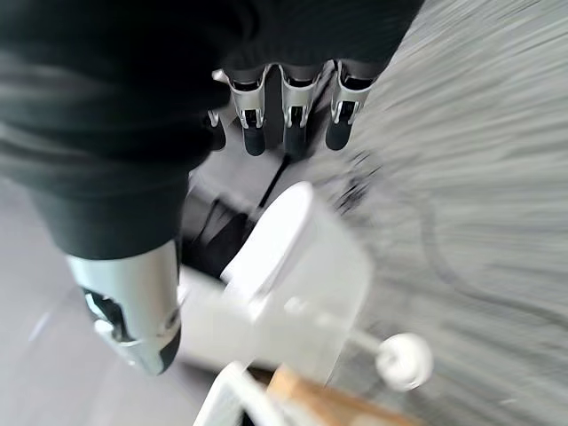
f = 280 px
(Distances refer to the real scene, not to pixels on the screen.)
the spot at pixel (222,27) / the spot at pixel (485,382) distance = 33.0 inches
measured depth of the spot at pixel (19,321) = 41.8 inches
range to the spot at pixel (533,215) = 28.2 inches
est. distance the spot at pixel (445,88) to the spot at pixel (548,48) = 14.6 inches
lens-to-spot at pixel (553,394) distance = 20.4 inches
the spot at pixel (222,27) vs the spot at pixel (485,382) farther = the spot at pixel (485,382)
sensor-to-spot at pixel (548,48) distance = 36.0 inches
